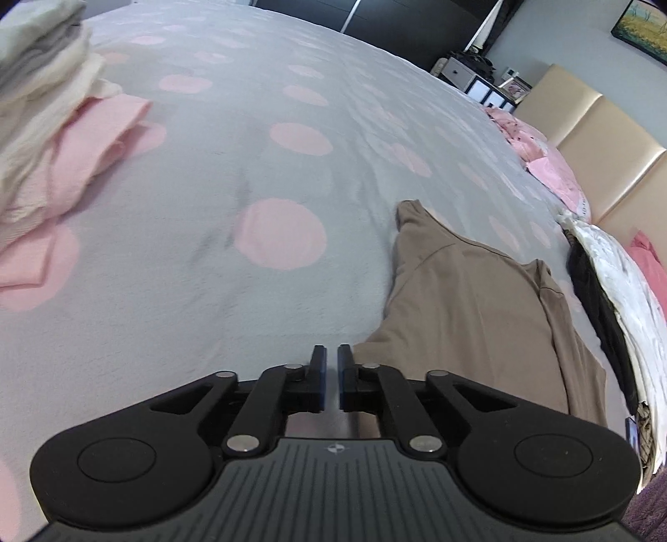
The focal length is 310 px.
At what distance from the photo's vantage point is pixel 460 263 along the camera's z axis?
279 millimetres

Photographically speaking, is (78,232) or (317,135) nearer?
(78,232)

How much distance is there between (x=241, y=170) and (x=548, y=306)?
400mm

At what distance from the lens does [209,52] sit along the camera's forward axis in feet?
1.36

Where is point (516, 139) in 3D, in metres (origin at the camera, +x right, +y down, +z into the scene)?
(0.736, -0.568, 1.021)

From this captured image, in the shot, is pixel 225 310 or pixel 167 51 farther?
pixel 167 51

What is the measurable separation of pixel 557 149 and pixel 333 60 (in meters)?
1.19

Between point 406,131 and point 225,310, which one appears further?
point 406,131

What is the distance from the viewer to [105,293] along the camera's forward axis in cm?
14.9

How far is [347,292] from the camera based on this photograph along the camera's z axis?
226 millimetres

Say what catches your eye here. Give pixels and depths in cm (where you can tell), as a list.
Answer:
- grey bedspread (259, 166): 26.7 cm
- tan garment (471, 308): 25.3 cm
- beige headboard (600, 137)

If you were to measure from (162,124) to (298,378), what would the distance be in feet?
0.95

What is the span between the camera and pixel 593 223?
0.95 metres

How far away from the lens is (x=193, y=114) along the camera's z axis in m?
0.28

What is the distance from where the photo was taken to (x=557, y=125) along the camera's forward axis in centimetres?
114.3

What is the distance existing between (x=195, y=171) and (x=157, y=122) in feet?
0.31

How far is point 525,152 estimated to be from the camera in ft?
3.15

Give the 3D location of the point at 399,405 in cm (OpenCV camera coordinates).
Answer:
(1.7, 3.2, 7.4)
